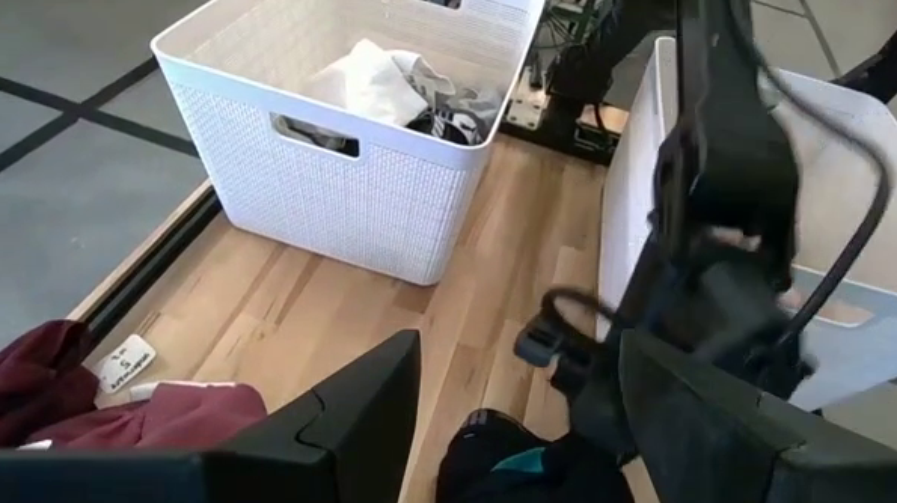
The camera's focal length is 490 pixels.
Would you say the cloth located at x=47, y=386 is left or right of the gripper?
Left.
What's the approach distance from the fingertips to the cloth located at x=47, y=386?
Approx. 8.1 in.
